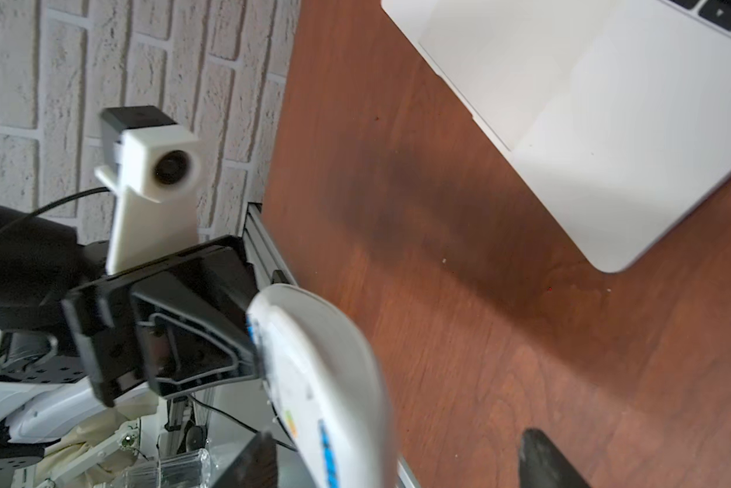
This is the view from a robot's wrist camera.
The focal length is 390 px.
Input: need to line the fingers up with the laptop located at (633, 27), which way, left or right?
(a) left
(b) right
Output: (b) right
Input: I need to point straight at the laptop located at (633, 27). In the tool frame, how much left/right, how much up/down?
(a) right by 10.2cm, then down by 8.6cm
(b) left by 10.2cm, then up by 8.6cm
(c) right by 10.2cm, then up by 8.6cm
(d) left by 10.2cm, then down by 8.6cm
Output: (c) right by 10.2cm, then up by 8.6cm
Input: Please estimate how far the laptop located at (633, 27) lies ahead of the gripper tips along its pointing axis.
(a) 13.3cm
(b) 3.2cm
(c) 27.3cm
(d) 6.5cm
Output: (a) 13.3cm
